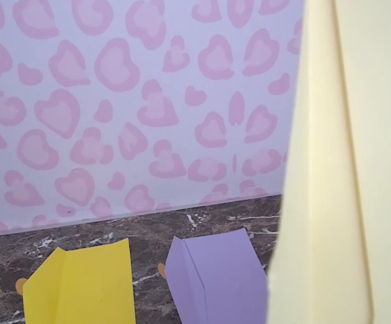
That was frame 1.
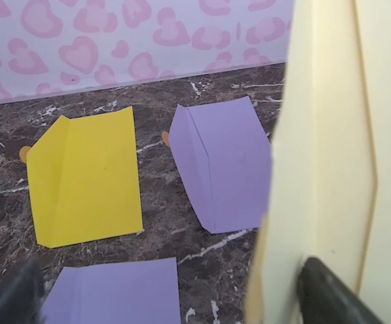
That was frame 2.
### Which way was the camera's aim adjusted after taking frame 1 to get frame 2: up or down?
Down.

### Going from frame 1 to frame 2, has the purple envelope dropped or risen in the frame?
Risen.

